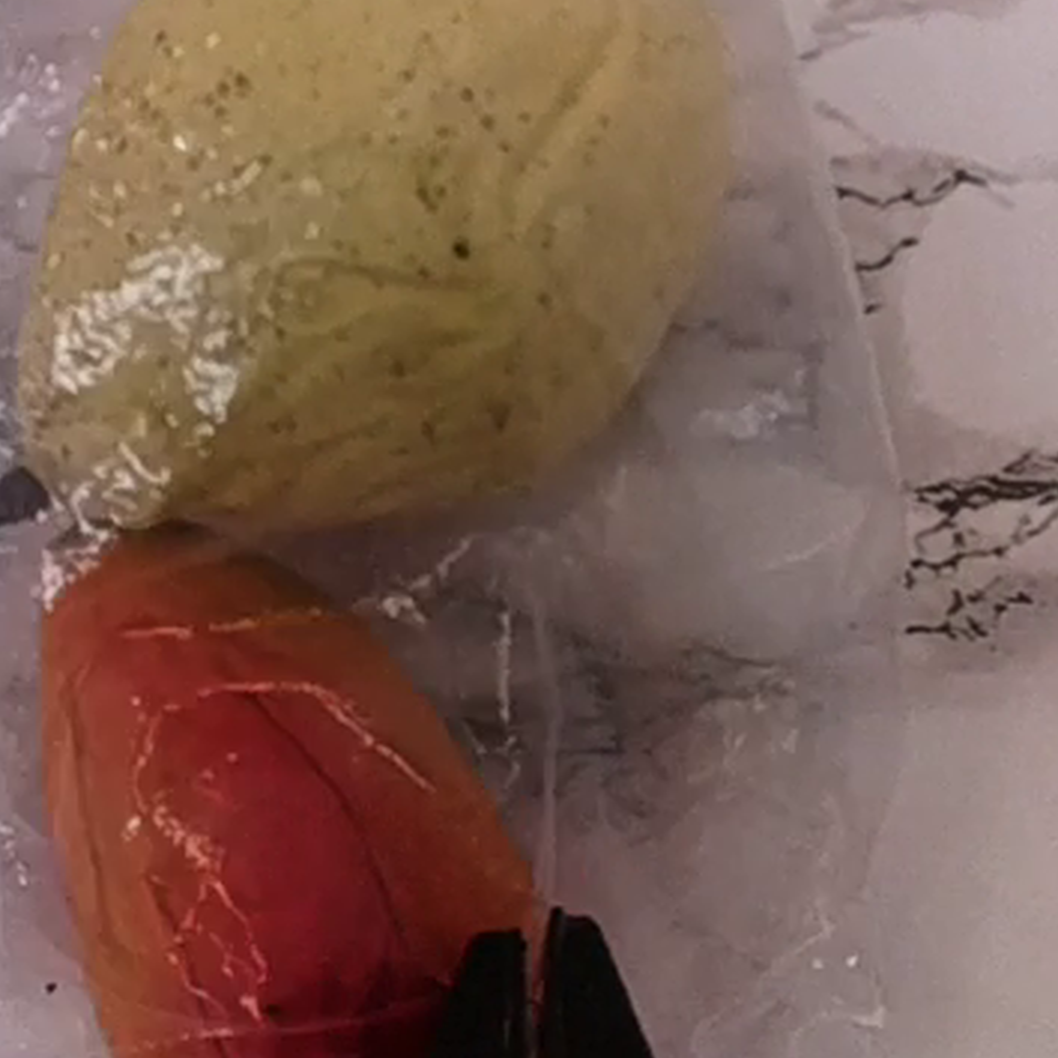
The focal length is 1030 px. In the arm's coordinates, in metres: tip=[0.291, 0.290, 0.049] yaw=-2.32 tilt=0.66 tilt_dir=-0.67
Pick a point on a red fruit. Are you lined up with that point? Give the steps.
Red fruit: pixel (282, 844)
Spot straight below the gripper: (532, 961)
Offset right in the image ~ -0.021 m
Offset up in the image ~ 0.014 m
Image right, in the arm's axes = (cos(yaw), sin(yaw)) = (cos(-2.32), sin(-2.32)) = (-0.681, -0.732)
Image up, in the arm's axes = (-sin(yaw), cos(yaw)) = (0.732, -0.681)
Move = offset right * image right + offset up * image up = -0.021 * (-0.681, -0.732) + 0.014 * (0.732, -0.681) = (0.025, 0.006) m
Target = tip + move = (0.291, 0.290) + (0.025, 0.006) = (0.316, 0.296) m
Length of the move = sqrt(0.025**2 + 0.006**2) = 0.026 m
Lined up (within 0.02 m)? 0.026 >= 0.02, so no
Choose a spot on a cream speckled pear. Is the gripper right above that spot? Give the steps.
Cream speckled pear: pixel (396, 177)
Spot straight below the gripper: (532, 961)
Offset right in the image ~ -0.012 m
Offset up in the image ~ 0.076 m
Image right, in the arm's axes = (cos(yaw), sin(yaw)) = (cos(-2.32), sin(-2.32)) = (-0.681, -0.732)
Image up, in the arm's axes = (-sin(yaw), cos(yaw)) = (0.732, -0.681)
Move = offset right * image right + offset up * image up = -0.012 * (-0.681, -0.732) + 0.076 * (0.732, -0.681) = (0.064, -0.043) m
Target = tip + move = (0.291, 0.290) + (0.064, -0.043) = (0.355, 0.247) m
Length of the move = sqrt(0.064**2 + (-0.043)**2) = 0.077 m
Lined up (within 0.02 m)? 0.077 >= 0.02, so no
